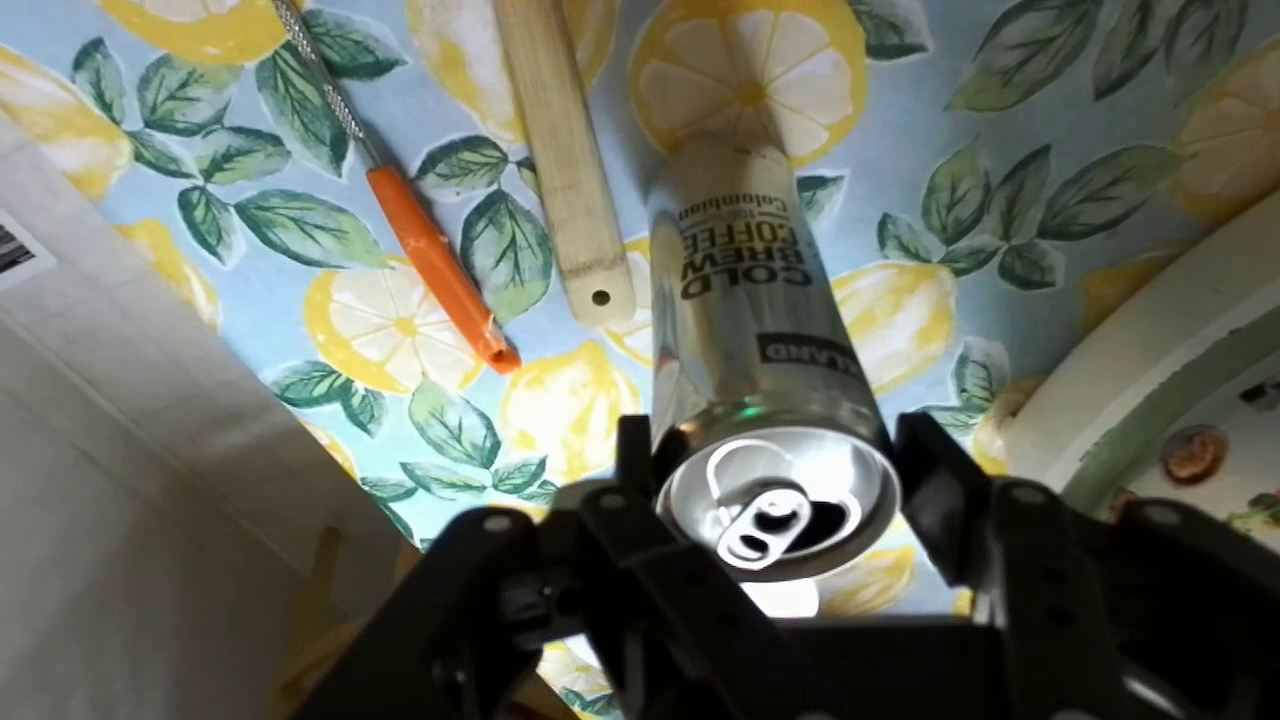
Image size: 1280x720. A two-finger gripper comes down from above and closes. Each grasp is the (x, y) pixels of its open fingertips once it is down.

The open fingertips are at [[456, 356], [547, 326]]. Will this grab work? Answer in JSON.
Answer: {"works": false, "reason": "off_balance"}

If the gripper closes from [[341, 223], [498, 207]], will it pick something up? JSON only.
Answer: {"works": true}

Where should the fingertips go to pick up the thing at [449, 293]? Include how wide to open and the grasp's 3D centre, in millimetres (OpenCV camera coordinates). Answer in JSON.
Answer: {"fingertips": [[380, 243], [468, 213]], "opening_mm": 39, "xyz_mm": [-86, -53, 286]}

